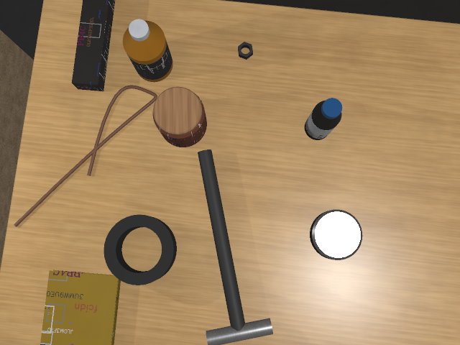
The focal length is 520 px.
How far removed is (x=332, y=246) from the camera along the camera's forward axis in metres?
0.87

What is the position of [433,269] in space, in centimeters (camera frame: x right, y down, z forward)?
(35.2, 16.7, 90.0)

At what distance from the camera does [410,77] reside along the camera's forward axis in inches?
37.18

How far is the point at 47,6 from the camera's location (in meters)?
0.96

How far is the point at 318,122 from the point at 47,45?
515mm

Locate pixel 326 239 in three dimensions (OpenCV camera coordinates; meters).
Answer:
(0.162, 0.113, 0.873)

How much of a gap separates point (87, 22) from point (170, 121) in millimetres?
258

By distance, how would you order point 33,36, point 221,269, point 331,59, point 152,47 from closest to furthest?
1. point 152,47
2. point 221,269
3. point 331,59
4. point 33,36

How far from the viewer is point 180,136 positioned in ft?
2.76

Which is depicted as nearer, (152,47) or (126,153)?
(152,47)

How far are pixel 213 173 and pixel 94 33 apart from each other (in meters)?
0.32

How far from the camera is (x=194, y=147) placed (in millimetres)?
929

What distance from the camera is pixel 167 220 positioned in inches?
35.94

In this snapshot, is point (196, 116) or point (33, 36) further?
point (33, 36)

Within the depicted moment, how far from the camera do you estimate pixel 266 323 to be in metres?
0.87

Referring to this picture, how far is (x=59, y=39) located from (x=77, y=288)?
0.45 m

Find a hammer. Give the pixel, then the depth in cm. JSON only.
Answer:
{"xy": [226, 266], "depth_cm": 87.7}

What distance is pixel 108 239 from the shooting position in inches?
33.91
